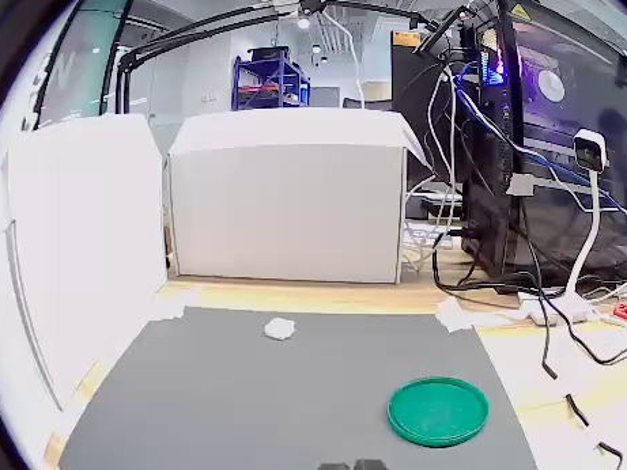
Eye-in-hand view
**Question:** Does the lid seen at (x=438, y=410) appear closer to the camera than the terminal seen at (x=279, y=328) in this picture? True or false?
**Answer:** True.

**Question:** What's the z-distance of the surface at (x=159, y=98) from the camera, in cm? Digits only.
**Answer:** 403.6

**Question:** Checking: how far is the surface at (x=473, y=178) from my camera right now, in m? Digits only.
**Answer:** 0.588

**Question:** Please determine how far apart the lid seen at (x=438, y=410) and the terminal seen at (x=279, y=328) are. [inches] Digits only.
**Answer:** 8.0

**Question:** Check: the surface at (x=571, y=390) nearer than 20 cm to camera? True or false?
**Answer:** False.

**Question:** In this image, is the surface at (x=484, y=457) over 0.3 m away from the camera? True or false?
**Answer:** False.

